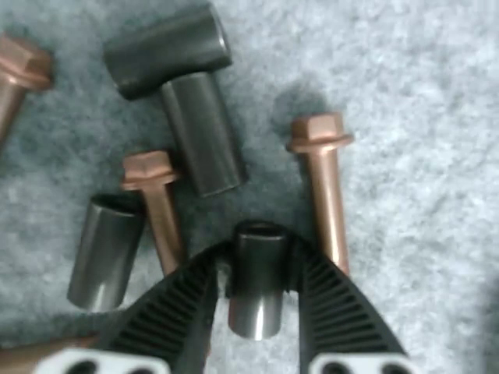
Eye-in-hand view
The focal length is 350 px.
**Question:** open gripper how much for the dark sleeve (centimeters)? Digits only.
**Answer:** 1.7

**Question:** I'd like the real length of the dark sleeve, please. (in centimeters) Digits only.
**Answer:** 3.6

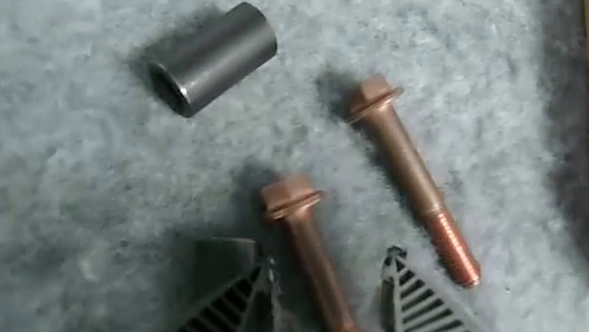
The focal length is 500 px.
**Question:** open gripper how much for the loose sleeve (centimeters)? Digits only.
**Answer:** 1.9

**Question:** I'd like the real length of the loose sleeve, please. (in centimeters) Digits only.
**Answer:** 3.7

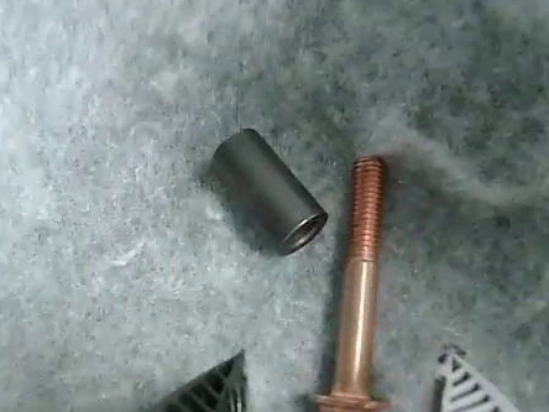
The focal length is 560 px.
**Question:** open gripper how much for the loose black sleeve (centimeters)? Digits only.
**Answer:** 1.7

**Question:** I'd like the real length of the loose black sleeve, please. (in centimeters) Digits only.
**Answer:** 3.6

